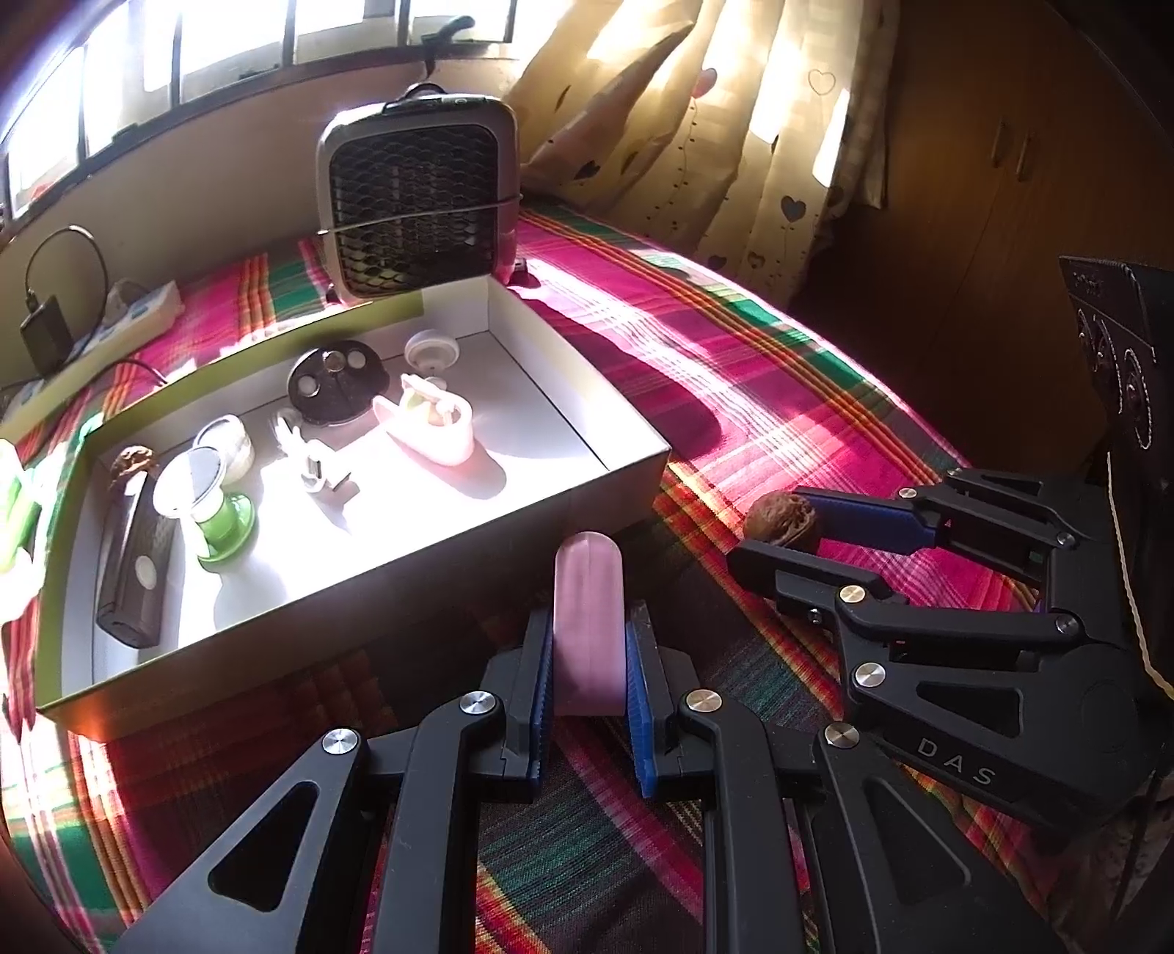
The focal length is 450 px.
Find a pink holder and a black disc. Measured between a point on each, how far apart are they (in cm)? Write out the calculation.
Pink holder: pixel (434, 430), depth: about 15.9 cm
Black disc: pixel (338, 382), depth: about 17.2 cm
Difference across the image: about 5.8 cm
Depth difference = 17.2 - 15.9 = 1.3 cm
Straight-line distance = sqrt(difference across the image^2 + depth difference^2) = sqrt(5.8^2 + 1.3^2) = 5.9 cm
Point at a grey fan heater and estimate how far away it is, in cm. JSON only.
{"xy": [417, 197], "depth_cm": 18.9}
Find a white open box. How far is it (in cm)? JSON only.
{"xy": [513, 514], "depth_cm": 11.6}
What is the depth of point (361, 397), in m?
0.176
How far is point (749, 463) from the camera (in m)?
0.190
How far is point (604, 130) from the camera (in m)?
0.383
